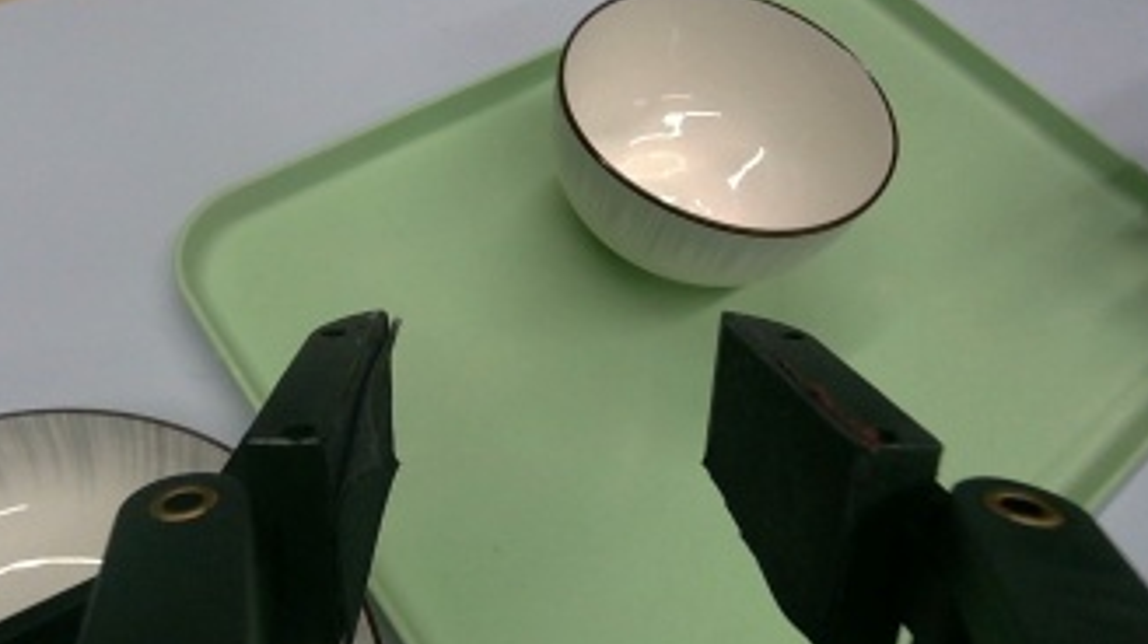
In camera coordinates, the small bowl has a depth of 29.8 centimetres.
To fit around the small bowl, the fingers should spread 11.2 centimetres.
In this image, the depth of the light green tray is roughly 31.0 centimetres.
